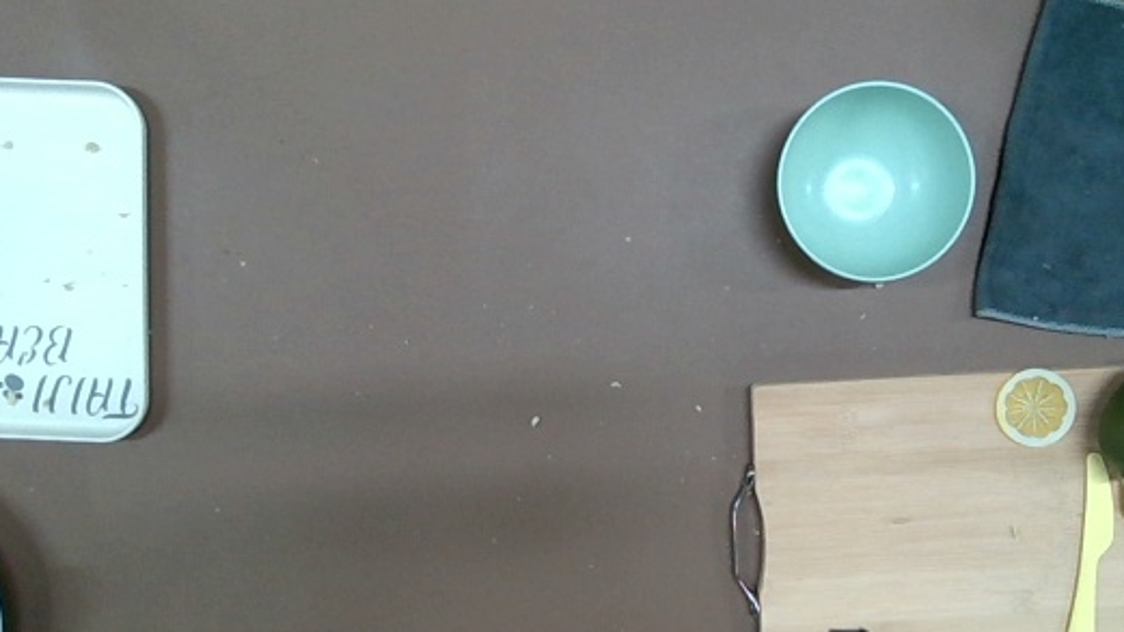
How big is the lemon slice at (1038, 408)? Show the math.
Real size ≈ 5.7 cm
Edge pixels: (997, 408), (1075, 408)
Apparent size = 1075 - 997 = 78 px
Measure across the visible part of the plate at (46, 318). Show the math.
Real size ≈ 26.7 cm
Edge pixels: (46, 80), (46, 438)
Apparent size = 438 - 80 = 358 px
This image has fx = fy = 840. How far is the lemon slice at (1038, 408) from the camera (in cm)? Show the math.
Depth = focal length · real size / apparent size = 840 · 5.7 / 78 = 61.4 cm
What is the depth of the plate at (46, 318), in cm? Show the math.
Depth = focal length · real size / apparent size = 840 · 26.7 / 358 = 62.6 cm
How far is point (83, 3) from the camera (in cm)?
60.5
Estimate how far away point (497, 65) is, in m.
0.606
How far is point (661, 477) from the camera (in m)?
0.630
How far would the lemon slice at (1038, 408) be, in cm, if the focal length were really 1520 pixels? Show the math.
Depth = focal length · real size / apparent size = 1520 · 5.7 / 78 = 111.1 cm
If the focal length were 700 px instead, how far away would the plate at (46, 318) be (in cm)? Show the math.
Depth = focal length · real size / apparent size = 700 · 26.7 / 358 = 52.2 cm
